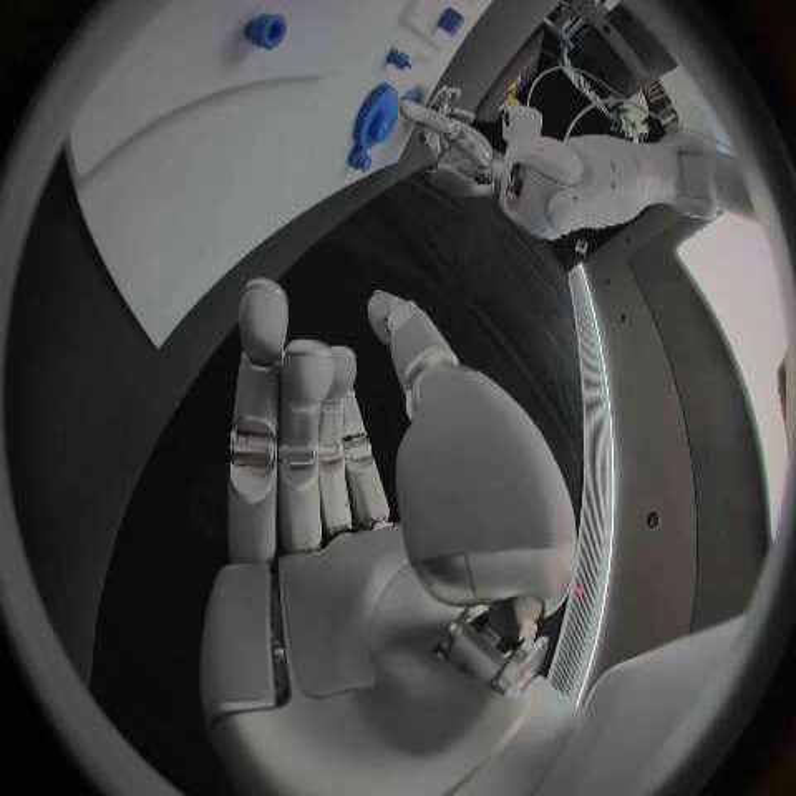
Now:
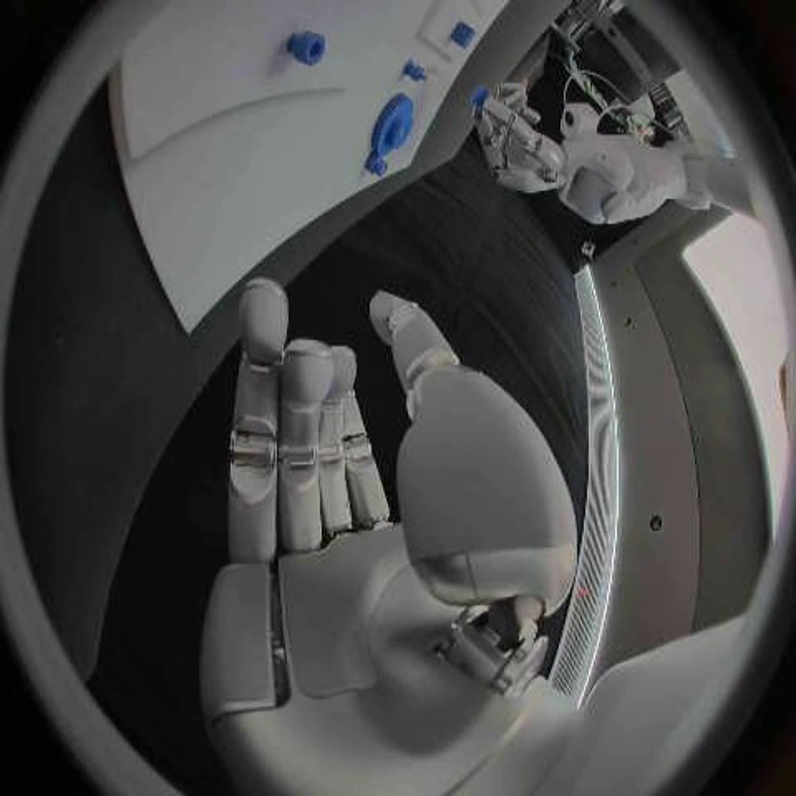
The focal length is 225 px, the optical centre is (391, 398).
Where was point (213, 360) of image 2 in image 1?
[192, 369]
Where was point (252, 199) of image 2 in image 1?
[222, 200]
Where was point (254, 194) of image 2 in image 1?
[224, 195]
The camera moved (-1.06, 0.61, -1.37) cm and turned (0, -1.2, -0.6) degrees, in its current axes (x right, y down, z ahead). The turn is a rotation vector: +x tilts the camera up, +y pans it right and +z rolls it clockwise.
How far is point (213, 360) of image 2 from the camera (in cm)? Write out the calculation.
Same point in image 1: (192, 369)
Lens distortion: too large to triangulate
Depth by eye ≈ 19.6 cm
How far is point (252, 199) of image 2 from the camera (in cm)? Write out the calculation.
Same point in image 1: (222, 200)
Lens distortion: too large to triangulate
Depth by eye ≈ 11.7 cm
